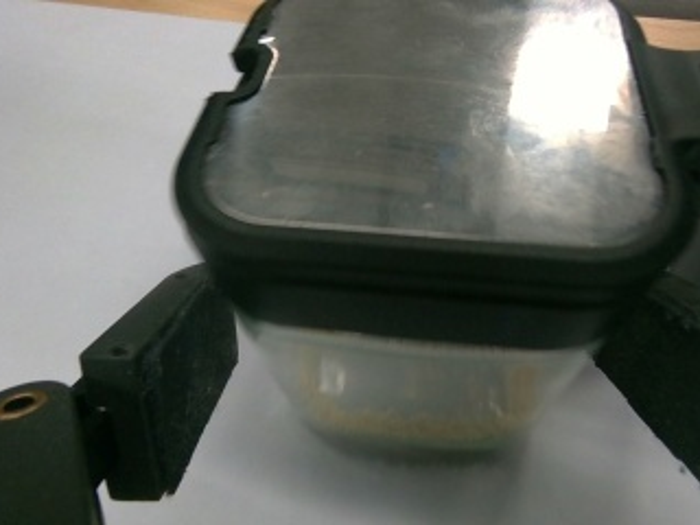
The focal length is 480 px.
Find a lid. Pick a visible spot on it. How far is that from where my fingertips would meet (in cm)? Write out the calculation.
Where the fingertips would meet: pixel (415, 289), depth ≈ 11.2 cm
Lid: pixel (519, 147), depth ≈ 7.0 cm
Ahead = object depth - fingertip depth = 7.0 - 11.2 = -4.2 cm
Right of the fingertips ≈ 1.2 cm
Down from the fingertips ≈ -2.3 cm
Total distance = √(ahead² + right² + down²) = √((-4.2)² + 1.2² + (-2.3)²) = 4.9 cm
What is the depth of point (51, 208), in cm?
18.8
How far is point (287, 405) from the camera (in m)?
0.136
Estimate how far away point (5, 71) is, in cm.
24.8
